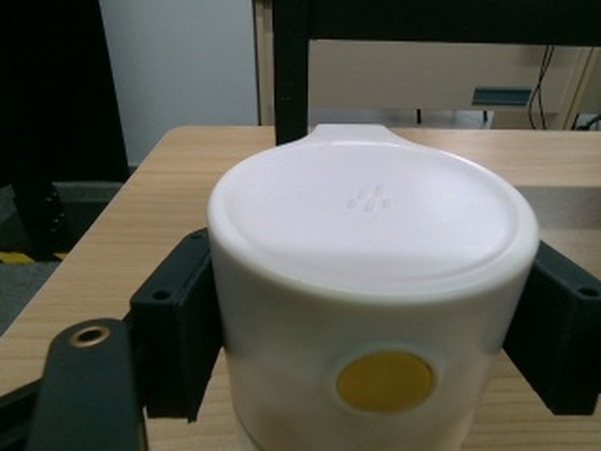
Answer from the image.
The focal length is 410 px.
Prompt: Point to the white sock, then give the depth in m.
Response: can't see any white sock

Prompt: is the surface at 149,46 further away than 0.6 metres from cam
Answer yes or no.
Response: yes

Prompt: Where in the image can you see the cup?
Response: 374,311

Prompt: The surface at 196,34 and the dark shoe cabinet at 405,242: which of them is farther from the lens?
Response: not in frame

